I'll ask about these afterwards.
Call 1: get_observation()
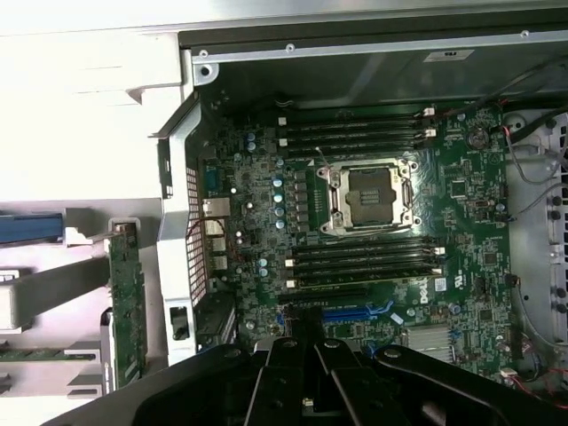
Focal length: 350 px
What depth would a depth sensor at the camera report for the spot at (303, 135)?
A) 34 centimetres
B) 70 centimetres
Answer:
A) 34 centimetres
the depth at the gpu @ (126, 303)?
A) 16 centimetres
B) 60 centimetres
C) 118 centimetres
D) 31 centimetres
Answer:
D) 31 centimetres
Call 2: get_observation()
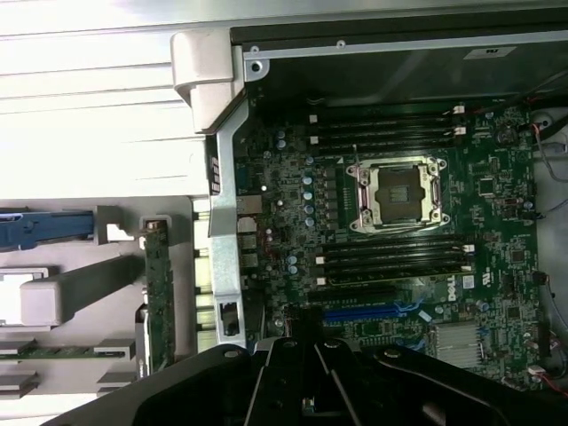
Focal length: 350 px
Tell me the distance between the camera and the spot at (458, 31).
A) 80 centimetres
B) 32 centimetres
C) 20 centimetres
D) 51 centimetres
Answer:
C) 20 centimetres
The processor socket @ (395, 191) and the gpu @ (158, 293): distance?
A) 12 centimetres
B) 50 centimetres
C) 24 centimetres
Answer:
C) 24 centimetres
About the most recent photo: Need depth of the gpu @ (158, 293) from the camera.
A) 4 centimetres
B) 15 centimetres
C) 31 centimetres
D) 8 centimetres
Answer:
C) 31 centimetres
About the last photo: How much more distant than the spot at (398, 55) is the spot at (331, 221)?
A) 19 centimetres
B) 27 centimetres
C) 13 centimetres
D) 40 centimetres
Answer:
C) 13 centimetres
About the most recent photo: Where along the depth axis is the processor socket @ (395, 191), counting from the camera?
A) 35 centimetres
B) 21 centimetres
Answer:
A) 35 centimetres
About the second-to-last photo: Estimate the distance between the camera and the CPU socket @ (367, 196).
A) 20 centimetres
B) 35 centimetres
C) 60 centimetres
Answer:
B) 35 centimetres
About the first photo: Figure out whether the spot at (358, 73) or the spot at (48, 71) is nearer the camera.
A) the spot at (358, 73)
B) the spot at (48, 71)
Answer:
A) the spot at (358, 73)
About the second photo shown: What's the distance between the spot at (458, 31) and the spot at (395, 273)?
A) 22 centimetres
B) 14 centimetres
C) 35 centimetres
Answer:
A) 22 centimetres
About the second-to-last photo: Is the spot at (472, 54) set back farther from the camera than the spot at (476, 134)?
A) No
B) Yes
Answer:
A) No
